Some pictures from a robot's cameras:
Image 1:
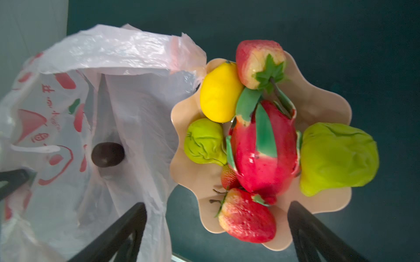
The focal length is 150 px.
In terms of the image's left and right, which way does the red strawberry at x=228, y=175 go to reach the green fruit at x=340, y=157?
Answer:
Right
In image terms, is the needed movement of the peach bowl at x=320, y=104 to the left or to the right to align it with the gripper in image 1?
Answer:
Left
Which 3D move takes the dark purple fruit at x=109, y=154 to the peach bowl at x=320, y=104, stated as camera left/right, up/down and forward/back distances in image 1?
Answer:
37.5 cm right / 8.5 cm up / 14.5 cm back
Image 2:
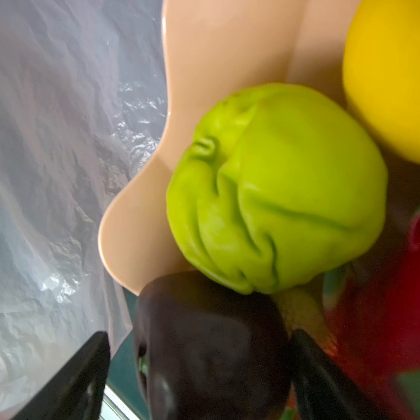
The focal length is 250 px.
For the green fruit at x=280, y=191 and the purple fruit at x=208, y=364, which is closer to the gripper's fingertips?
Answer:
The purple fruit
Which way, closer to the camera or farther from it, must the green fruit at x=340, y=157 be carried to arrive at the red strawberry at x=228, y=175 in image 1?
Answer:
Farther
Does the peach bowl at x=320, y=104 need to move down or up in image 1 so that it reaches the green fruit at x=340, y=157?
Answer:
Down
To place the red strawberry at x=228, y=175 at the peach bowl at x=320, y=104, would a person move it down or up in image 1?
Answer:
Up
